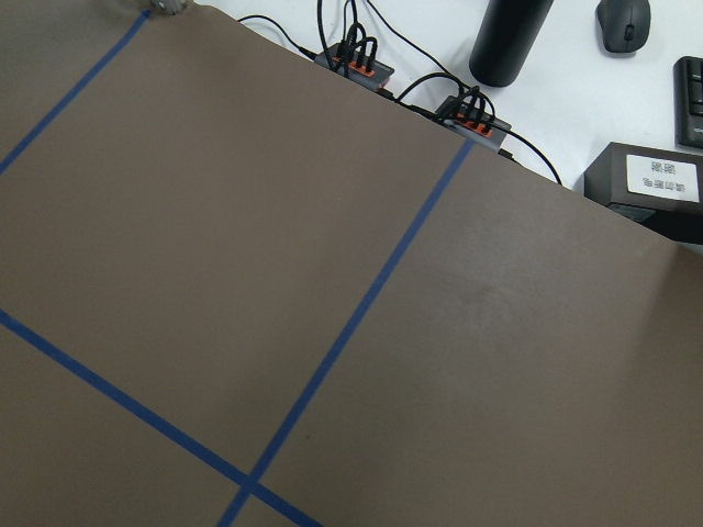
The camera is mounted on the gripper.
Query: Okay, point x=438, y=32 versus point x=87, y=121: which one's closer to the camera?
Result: Point x=87, y=121
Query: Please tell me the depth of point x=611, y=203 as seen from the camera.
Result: Roughly 0.566 meters
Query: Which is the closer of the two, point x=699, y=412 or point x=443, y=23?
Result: Point x=699, y=412
